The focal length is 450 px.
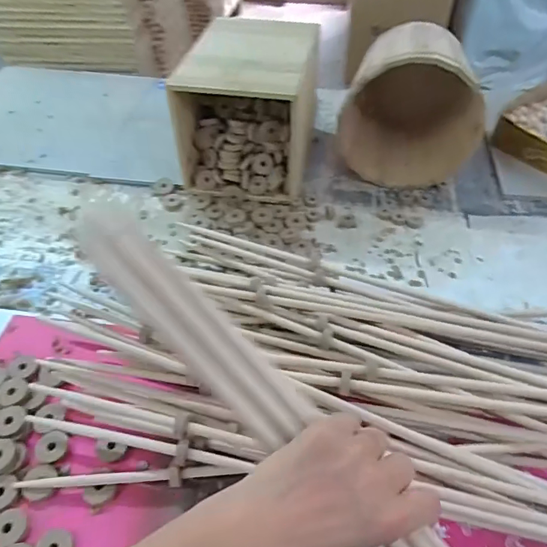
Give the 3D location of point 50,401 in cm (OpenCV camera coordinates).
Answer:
(-26.2, 15.1, 52.8)

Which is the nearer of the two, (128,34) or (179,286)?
(179,286)

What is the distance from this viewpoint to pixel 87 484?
46.8cm

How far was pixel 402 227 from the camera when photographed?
0.743 metres

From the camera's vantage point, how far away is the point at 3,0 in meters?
1.079

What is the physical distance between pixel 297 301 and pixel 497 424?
0.260m

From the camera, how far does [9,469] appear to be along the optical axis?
1.578ft

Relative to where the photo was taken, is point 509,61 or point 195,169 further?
point 509,61

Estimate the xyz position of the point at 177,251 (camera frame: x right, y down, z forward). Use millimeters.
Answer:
(-148, -34, 692)

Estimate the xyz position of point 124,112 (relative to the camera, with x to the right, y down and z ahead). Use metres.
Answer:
(-0.320, -0.345, 0.962)

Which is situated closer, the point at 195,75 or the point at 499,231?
the point at 195,75

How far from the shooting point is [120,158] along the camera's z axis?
2.831ft

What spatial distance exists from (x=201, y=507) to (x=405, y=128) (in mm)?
806

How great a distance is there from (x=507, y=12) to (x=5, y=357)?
2261mm

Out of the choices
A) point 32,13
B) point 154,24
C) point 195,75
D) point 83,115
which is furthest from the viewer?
point 154,24

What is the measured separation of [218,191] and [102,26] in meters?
0.689

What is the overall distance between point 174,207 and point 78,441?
1.368 ft

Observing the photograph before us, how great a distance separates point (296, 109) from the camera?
662 mm

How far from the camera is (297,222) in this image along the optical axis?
29.32 inches

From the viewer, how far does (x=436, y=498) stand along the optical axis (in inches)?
11.74

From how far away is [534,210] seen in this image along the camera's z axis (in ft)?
2.474

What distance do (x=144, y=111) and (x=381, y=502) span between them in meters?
0.907

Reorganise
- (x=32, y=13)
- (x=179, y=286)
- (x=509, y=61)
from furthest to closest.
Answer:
(x=509, y=61)
(x=32, y=13)
(x=179, y=286)
